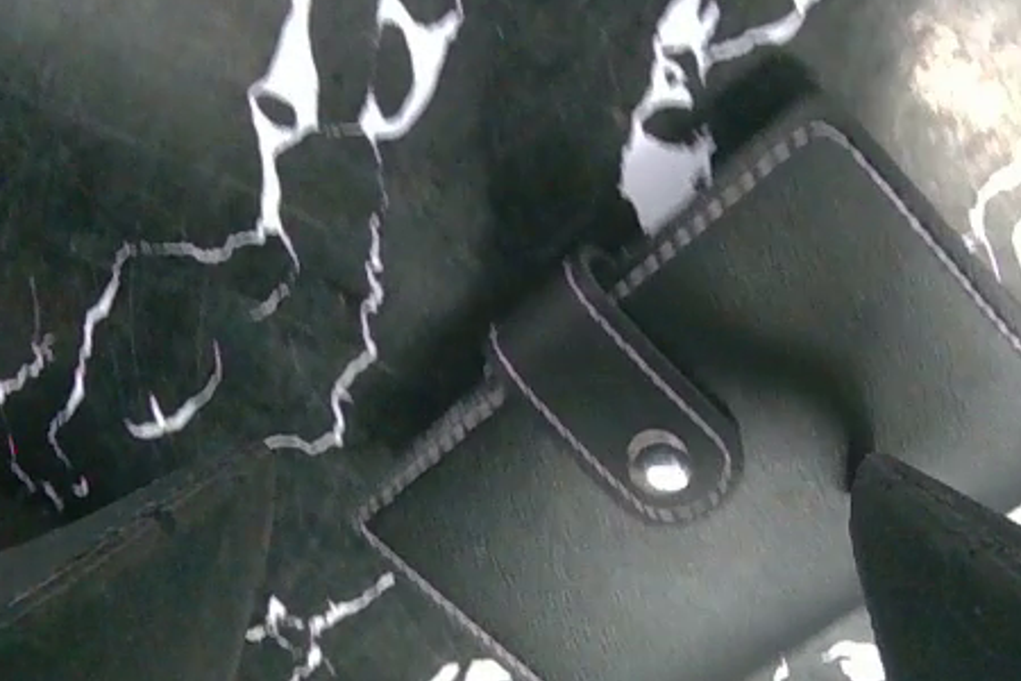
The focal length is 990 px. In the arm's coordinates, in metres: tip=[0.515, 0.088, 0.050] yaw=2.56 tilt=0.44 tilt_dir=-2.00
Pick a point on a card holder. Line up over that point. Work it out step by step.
Card holder: pixel (613, 509)
Where the gripper would land: (558, 458)
Offset right in the picture ~ 0.008 m
Offset up in the picture ~ -0.013 m
Picture right, in the arm's axes = (cos(yaw), sin(yaw)) = (cos(2.56), sin(2.56)) = (-0.836, 0.549)
Picture up, in the arm's axes = (-sin(yaw), cos(yaw)) = (-0.549, -0.836)
Move = offset right * picture right + offset up * picture up = 0.008 * (-0.836, 0.549) + (-0.013) * (-0.549, -0.836) = (0.000, 0.015) m
Target = tip + move = (0.515, 0.088) + (0.000, 0.015) = (0.515, 0.103) m
Length of the move = sqrt(0.000**2 + 0.015**2) = 0.015 m
Lined up before moving (within 0.02 m)? 0.015 < 0.02, so yes
